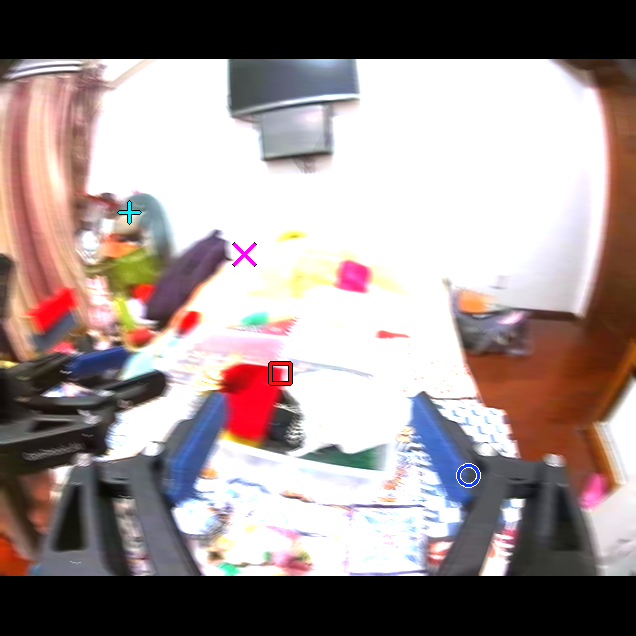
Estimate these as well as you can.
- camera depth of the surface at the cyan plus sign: 1.360 meters
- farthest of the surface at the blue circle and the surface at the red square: the surface at the red square
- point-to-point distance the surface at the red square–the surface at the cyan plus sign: 1.834 meters
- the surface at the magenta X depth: 1.578 meters
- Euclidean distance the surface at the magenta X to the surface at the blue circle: 1.658 meters
